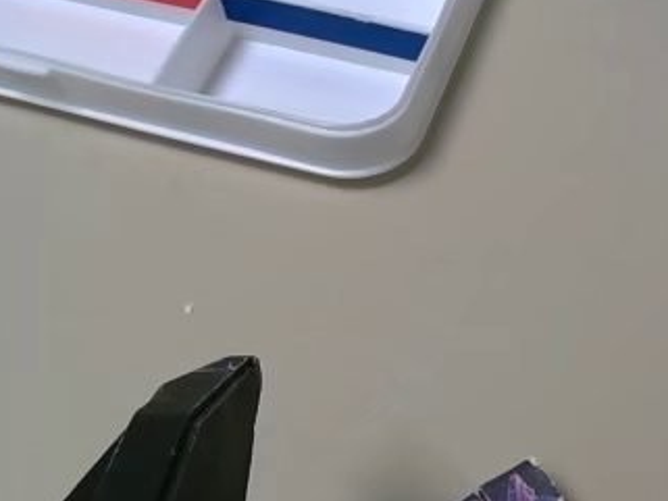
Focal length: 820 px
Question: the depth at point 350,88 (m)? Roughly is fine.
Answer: 0.22 m

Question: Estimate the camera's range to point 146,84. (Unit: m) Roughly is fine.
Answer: 0.21 m

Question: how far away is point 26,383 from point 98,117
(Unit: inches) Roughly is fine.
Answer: 3 in

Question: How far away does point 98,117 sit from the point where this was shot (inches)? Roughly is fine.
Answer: 9 in

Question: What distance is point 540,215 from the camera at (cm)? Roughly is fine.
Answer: 18 cm

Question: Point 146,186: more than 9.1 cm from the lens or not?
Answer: Yes

